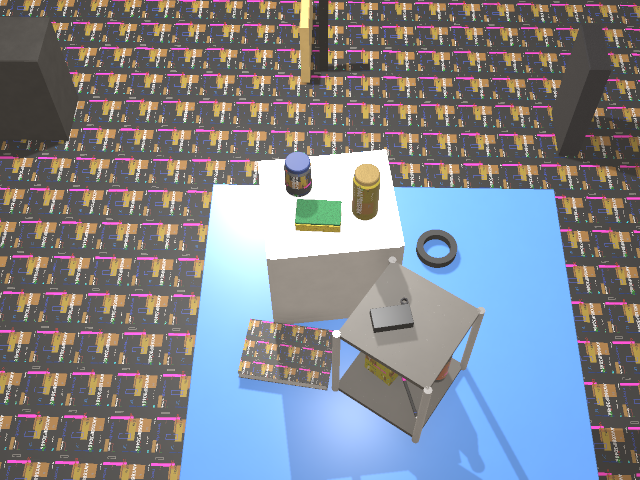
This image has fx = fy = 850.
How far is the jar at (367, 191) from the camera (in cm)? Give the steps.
Actual size ~ 5.7 cm
Edges: (353, 190), (378, 192)
Apparent size = sqrt((378 - 353)**2 + (192 - 190)**2) = 25 px
Depth = focal length * actual size / apparent size = 850 * 5.7 / 25 = 193.8 cm
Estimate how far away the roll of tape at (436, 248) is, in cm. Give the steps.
Actual size ~ 11.1 cm
Edges: (416, 248), (456, 248)
Apparent size = 456 - 416 = 40 px
Depth = focal length * actual size / apparent size = 850 * 11.1 / 40 = 235.9 cm
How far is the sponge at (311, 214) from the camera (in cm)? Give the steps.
Actual size ~ 10.4 cm
Edges: (296, 214), (340, 216)
Apparent size = sqrt((340 - 296)**2 + (216 - 214)**2) = 44 px
Depth = focal length * actual size / apparent size = 850 * 10.4 / 44 = 200.9 cm
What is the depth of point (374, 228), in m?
2.022
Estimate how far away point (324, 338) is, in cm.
220.4
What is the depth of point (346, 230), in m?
2.020
